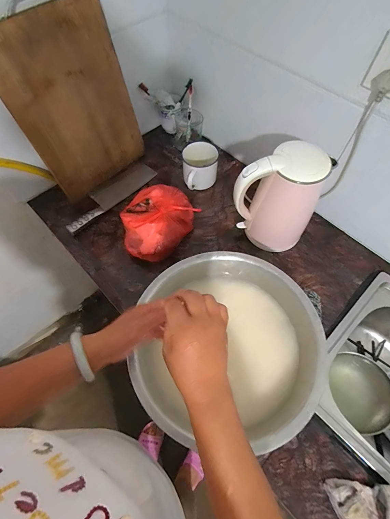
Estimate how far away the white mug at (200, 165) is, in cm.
78.4
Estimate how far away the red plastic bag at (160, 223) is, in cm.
70.4
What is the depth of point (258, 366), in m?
0.496
